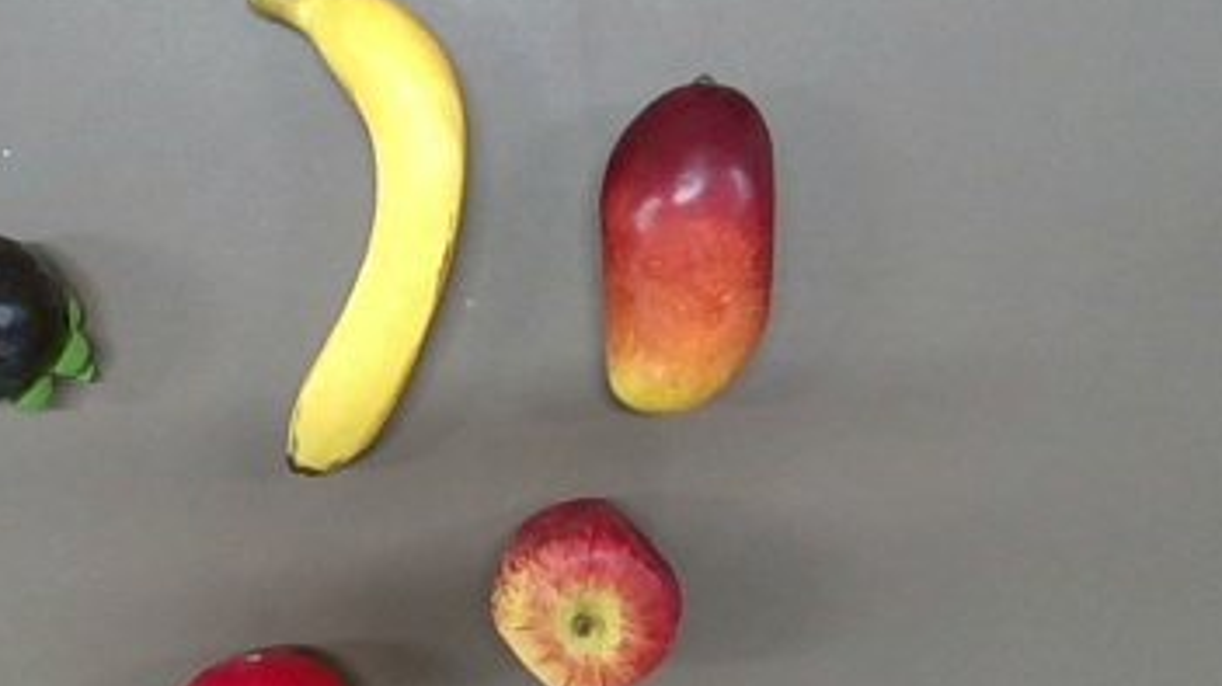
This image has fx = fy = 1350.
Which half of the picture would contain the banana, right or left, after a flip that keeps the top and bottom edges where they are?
right
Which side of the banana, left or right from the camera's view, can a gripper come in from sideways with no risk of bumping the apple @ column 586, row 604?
left
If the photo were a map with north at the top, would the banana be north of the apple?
yes
